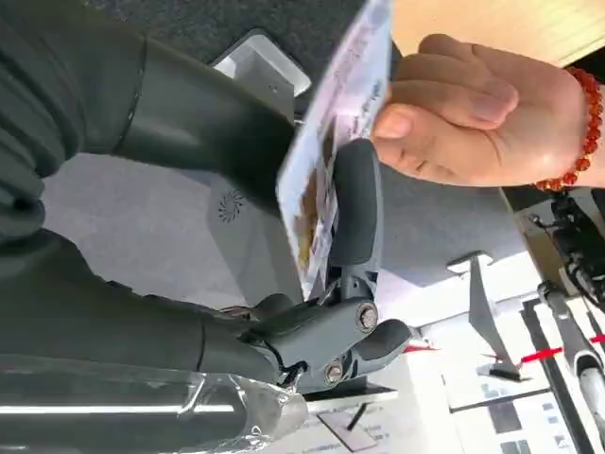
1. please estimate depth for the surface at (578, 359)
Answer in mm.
About 1403 millimetres.
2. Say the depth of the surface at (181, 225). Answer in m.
2.047 metres from the camera.
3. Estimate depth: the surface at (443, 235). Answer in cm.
It's roughly 284.2 centimetres from the lens.
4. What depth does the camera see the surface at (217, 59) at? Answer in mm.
Estimated at 1250 millimetres.
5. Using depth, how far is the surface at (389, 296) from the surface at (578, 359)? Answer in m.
I'd say 2.557 metres.
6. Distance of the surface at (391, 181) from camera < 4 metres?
yes
